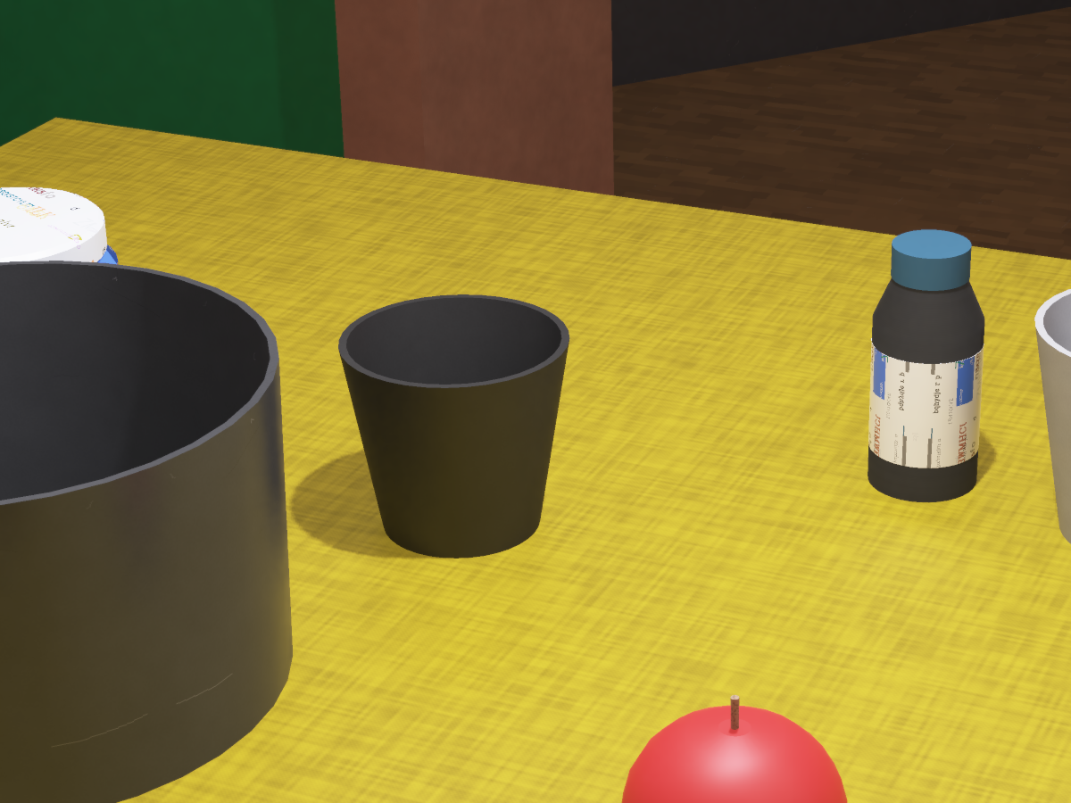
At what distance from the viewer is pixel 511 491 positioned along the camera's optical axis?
38.13 inches

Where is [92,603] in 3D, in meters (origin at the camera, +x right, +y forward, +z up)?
(-0.137, 0.801, -0.062)

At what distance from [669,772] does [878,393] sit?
296 millimetres

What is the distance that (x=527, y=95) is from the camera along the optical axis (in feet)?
8.573

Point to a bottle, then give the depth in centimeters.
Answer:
(926, 372), 98.6 centimeters

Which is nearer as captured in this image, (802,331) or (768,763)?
(768,763)

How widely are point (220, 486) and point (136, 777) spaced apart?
3.90 inches

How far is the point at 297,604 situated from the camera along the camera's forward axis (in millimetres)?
950

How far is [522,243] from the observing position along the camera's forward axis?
126.8 cm

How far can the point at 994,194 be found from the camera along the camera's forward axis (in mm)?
3521

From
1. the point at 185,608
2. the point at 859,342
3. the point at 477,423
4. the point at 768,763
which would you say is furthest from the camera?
the point at 859,342

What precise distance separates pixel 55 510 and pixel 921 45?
11.439 feet

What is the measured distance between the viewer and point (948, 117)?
3816 millimetres

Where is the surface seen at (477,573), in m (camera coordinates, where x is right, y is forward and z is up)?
(-0.022, 0.967, -0.064)

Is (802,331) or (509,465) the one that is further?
(802,331)

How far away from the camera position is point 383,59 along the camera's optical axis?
2.406 m

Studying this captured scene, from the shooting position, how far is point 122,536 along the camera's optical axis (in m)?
0.798

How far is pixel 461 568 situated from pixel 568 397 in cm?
15.5
